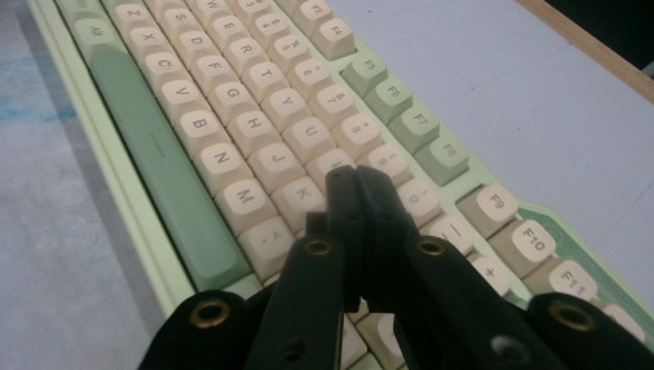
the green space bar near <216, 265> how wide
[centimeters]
Around 1.7 centimeters, I'd say.
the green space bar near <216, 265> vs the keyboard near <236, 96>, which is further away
I'd go with the keyboard.
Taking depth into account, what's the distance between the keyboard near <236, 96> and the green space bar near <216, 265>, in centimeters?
My estimate is 7.4 centimeters.
